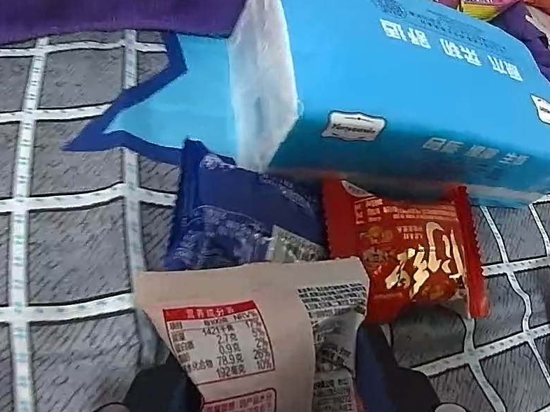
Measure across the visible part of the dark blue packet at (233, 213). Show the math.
Real span ~ 5.2 cm
Edges: (176, 204), (324, 228)
Span in the image = sqrt((324 - 176)**2 + (228 - 204)**2) = 150 px
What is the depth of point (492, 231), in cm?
20.0
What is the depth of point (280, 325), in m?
0.105
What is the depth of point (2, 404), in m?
0.098
